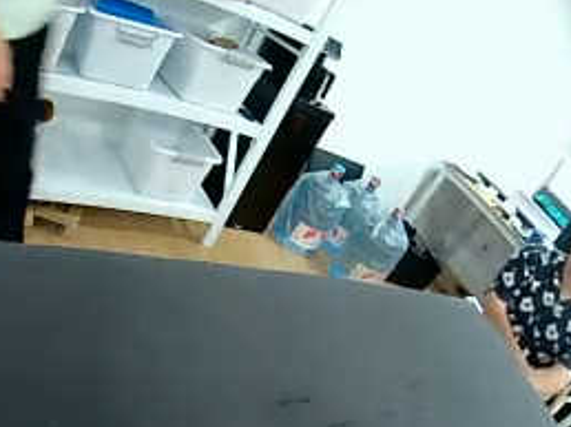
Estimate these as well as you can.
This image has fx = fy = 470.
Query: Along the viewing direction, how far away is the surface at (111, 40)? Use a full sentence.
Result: Relative to the camera, the surface at (111, 40) sits at a depth of 126.8 centimeters.
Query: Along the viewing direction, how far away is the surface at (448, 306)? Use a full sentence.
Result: Relative to the camera, the surface at (448, 306) sits at a depth of 82.4 centimeters.
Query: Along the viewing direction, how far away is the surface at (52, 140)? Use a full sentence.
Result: Relative to the camera, the surface at (52, 140) sits at a depth of 162.6 centimeters.
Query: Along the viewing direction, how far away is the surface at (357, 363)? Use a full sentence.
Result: Relative to the camera, the surface at (357, 363) sits at a depth of 50.4 centimeters.
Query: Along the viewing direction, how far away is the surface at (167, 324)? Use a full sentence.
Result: Relative to the camera, the surface at (167, 324) sits at a depth of 39.0 centimeters.
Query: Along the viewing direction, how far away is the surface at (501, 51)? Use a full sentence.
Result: Relative to the camera, the surface at (501, 51) sits at a depth of 256.1 centimeters.
